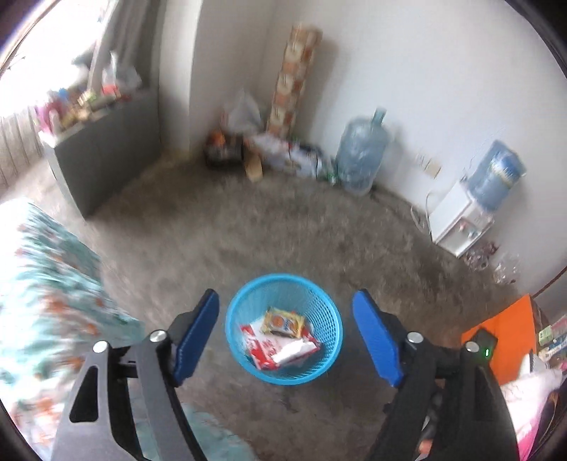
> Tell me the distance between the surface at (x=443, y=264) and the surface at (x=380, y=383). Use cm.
81.4 centimeters
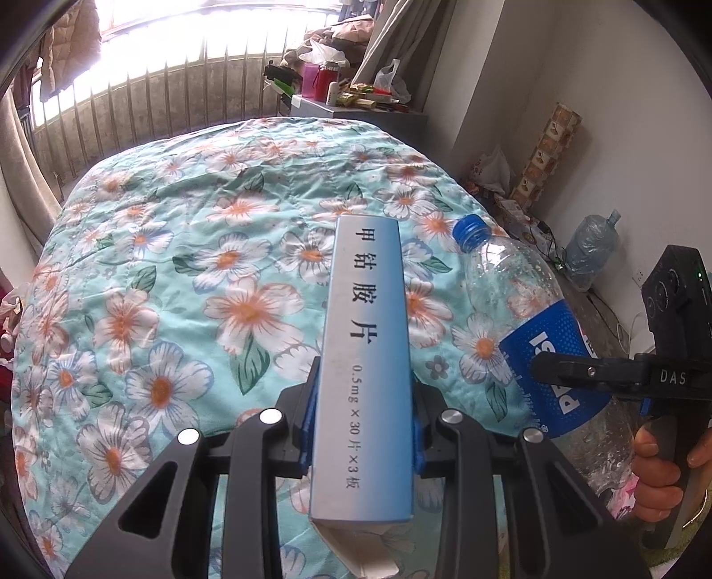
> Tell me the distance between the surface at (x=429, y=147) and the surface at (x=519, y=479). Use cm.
152.6 centimeters
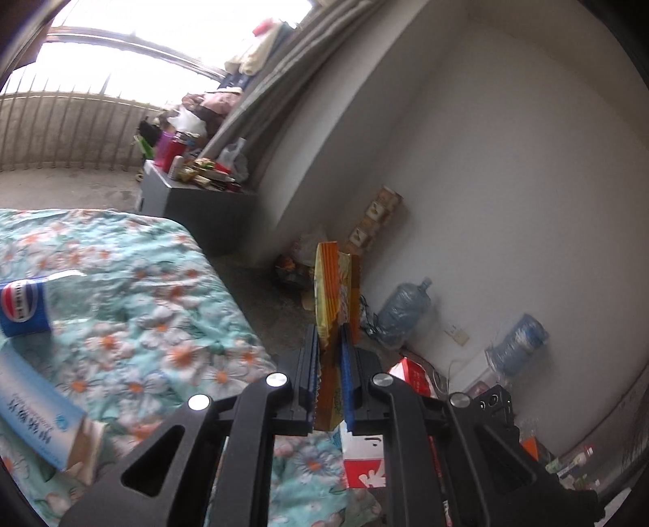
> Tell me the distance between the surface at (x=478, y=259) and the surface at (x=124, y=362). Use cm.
170.9 centimeters
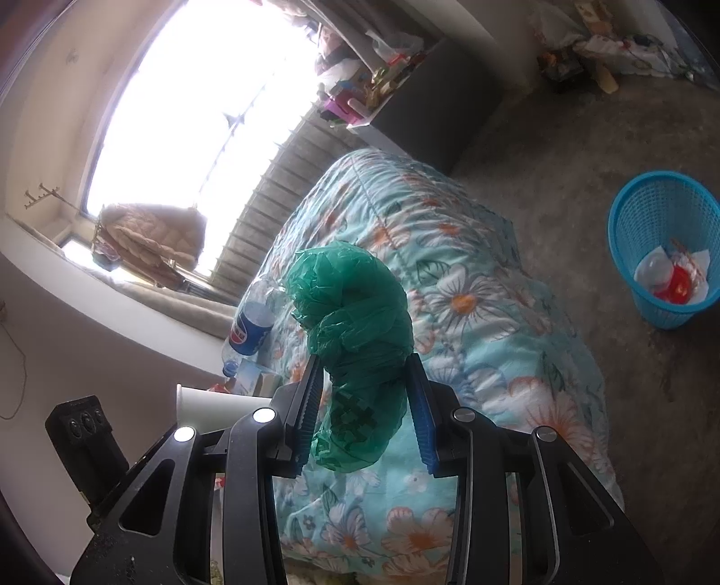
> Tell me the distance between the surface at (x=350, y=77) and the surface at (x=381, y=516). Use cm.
163.4 centimeters
